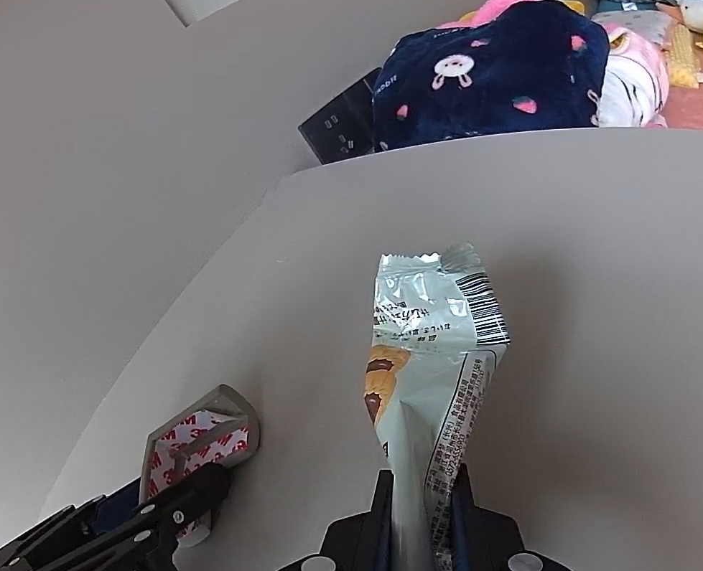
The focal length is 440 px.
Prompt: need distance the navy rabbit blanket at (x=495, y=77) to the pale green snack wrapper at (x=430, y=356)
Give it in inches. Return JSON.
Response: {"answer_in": 15.1}

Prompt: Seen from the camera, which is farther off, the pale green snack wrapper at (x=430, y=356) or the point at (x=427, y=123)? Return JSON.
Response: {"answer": "point at (x=427, y=123)"}

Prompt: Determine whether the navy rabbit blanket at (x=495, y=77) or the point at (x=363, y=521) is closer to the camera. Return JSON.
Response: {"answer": "point at (x=363, y=521)"}

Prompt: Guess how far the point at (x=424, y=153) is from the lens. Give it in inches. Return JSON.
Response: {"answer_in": 13.5}

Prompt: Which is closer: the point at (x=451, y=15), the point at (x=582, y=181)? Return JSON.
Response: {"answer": "point at (x=582, y=181)"}

